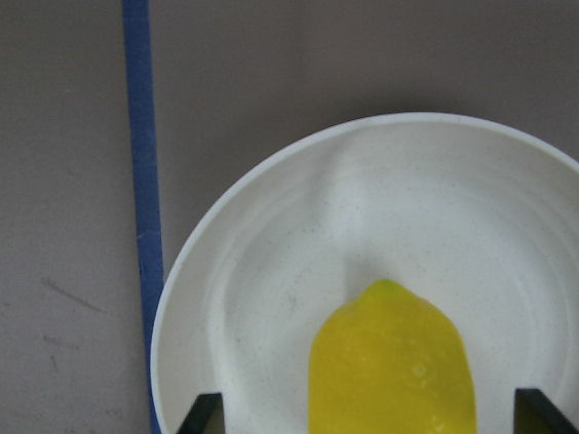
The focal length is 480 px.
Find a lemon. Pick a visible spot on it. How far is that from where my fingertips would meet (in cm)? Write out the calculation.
Where the fingertips would meet: at (365, 401), depth ≈ 16.0 cm
Lemon: at (391, 391), depth ≈ 14.7 cm
Forward = object depth − fingertip depth = 14.7 − 16.0 = -1.3 cm
Right of the fingertips ≈ 0.7 cm
Down from the fingertips ≈ -0.8 cm
Distance = √(forward² + right² + down²) = √((-1.3)² + 0.7² + (-0.8)²) = 1.7 cm
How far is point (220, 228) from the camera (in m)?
0.177
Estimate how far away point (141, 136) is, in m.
0.190
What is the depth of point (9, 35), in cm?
18.2
